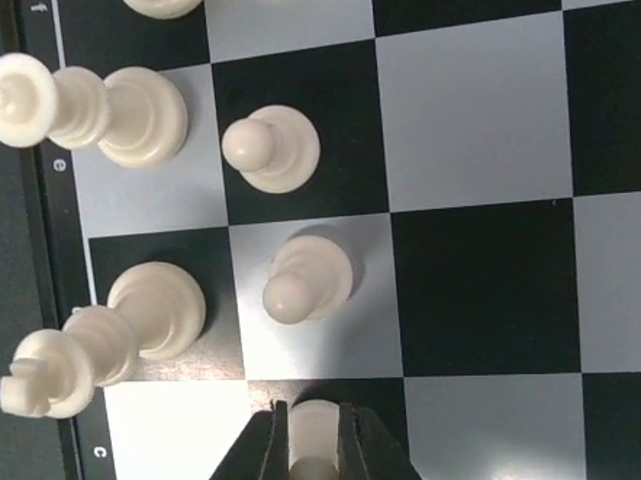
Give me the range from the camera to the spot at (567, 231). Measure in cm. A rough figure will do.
10 cm
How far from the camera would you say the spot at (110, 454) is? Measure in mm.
122 mm
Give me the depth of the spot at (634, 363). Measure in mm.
101 mm
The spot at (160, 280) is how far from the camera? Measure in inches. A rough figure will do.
4 in
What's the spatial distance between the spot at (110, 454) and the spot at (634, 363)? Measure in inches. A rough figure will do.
4 in
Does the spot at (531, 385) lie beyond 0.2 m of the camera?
no
